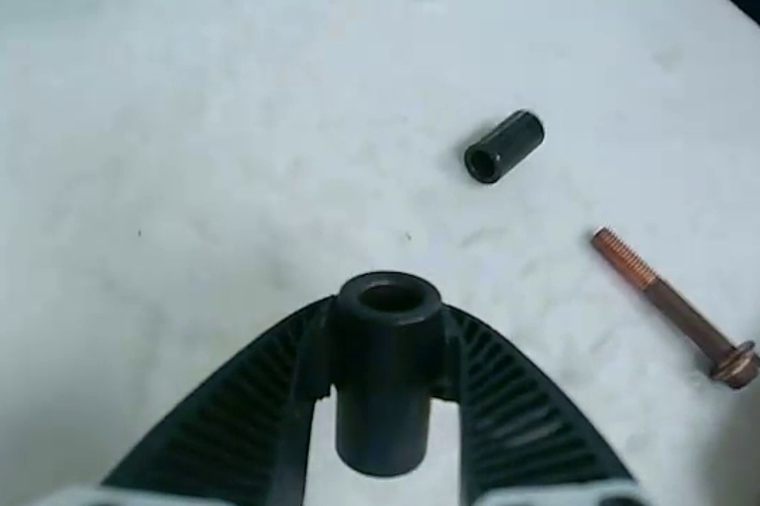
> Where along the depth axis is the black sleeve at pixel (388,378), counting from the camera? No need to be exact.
12 centimetres.
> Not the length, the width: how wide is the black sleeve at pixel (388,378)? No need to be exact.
It measures about 2 centimetres.
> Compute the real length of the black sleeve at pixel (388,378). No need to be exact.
That's around 4 centimetres.
